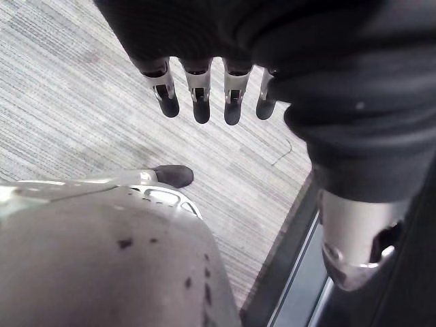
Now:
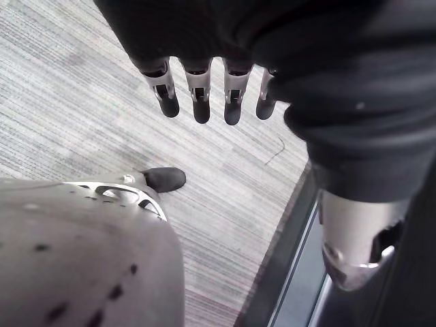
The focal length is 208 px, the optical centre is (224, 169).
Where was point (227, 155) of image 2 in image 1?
[235, 155]
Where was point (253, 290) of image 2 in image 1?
[255, 288]
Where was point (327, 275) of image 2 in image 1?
[327, 279]
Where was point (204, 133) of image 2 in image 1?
[213, 132]
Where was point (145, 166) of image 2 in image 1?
[154, 163]
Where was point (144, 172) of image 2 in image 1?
[154, 169]
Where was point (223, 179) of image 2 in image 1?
[229, 178]
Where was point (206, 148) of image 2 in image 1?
[214, 148]
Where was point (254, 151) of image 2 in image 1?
[261, 152]
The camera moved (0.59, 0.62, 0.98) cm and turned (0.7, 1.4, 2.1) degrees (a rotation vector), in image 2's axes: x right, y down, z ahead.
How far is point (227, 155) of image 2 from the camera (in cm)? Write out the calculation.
Same point in image 1: (235, 155)
Lens distortion: small
With the camera's turn undone = (235, 155) rotated by (-0.7, -1.4, -2.1) degrees = (229, 157)
Disparity in x = 229 - 227 = 2 px, too small to triangulate
Depth by eye ≈ 61.9 cm
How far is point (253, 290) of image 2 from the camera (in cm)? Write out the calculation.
Same point in image 1: (255, 288)
Lens distortion: small
With the camera's turn undone = (255, 288) rotated by (-0.7, -1.4, -2.1) degrees = (254, 290)
Disparity in x = 254 - 253 = 1 px, too small to triangulate
Depth by eye ≈ 62.6 cm
